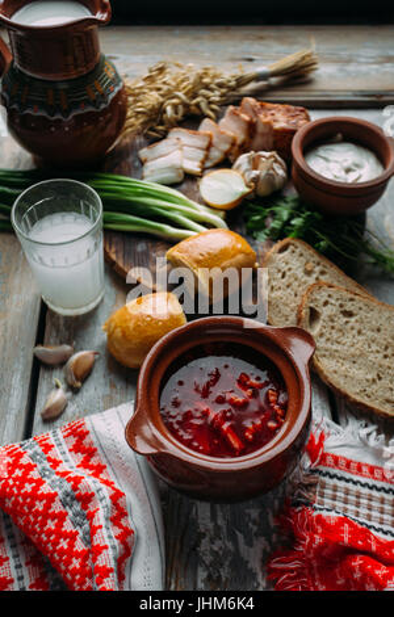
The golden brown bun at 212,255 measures 6.8 cm across.
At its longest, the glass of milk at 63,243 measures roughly 10.8 cm.
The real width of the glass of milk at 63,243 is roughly 6.3 cm.
